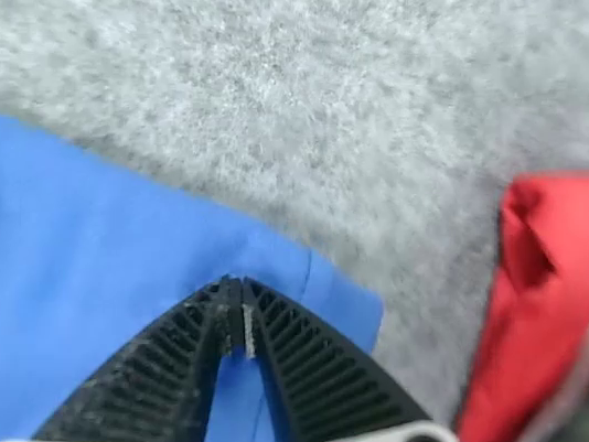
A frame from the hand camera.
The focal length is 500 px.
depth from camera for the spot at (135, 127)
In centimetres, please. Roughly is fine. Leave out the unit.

14

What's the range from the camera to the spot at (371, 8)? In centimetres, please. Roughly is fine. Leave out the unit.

15

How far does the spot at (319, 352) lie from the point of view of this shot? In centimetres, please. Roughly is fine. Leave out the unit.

10

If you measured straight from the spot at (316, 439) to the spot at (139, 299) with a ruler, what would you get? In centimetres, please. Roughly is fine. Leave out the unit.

7

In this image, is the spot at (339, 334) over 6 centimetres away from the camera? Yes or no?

yes

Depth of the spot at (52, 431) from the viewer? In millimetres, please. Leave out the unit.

81

